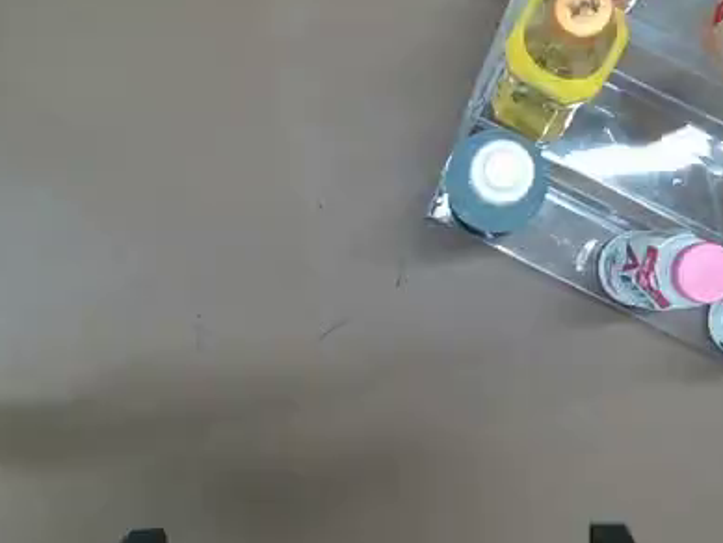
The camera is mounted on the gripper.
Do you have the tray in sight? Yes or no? yes
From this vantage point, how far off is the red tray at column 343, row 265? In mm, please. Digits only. not found
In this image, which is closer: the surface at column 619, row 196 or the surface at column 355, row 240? surface at column 619, row 196
